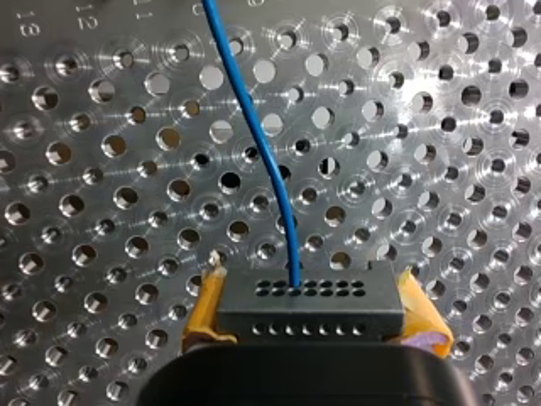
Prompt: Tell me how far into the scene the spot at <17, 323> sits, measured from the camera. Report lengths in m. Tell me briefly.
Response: From the lens, the spot at <17, 323> is about 0.209 m away.

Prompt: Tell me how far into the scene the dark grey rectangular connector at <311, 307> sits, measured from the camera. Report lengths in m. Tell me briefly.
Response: From the lens, the dark grey rectangular connector at <311, 307> is about 0.118 m away.

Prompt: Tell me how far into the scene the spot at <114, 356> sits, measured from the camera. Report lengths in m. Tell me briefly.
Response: From the lens, the spot at <114, 356> is about 0.214 m away.

